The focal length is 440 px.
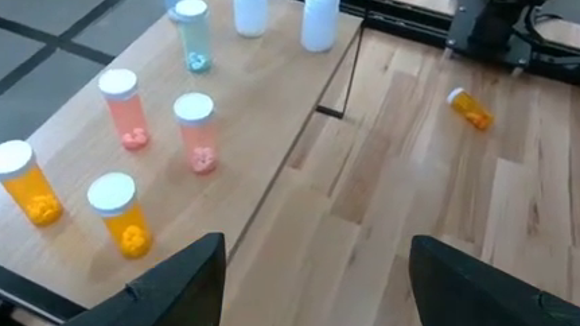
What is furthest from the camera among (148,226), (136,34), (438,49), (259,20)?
(136,34)

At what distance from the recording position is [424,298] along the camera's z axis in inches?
3.82

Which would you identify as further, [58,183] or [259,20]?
[259,20]

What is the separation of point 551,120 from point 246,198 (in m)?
0.499

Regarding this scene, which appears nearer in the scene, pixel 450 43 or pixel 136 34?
pixel 450 43

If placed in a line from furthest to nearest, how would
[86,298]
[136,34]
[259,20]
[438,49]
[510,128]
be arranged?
[136,34]
[438,49]
[510,128]
[259,20]
[86,298]

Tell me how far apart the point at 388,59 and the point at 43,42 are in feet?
6.447

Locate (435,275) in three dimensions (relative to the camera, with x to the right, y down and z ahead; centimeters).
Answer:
(3.1, 2.4, 9.2)

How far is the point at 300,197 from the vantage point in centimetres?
50.8

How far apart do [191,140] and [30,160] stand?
102 millimetres

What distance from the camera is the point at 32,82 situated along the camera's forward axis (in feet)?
6.205

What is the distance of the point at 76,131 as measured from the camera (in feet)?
1.182

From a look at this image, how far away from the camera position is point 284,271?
1.466ft

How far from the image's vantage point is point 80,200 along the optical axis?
31.7 cm

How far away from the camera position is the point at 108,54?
2.043 m

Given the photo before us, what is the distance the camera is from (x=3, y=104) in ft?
5.894

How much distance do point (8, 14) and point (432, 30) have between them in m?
2.297

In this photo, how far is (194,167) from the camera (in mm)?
335

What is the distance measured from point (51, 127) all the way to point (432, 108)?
1.561 feet

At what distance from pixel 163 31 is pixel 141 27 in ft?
6.285

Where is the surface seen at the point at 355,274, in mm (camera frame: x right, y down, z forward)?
(68, 115, 450)

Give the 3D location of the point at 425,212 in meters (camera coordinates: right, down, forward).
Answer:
(0.157, 0.057, 0.502)

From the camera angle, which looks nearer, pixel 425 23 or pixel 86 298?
pixel 86 298
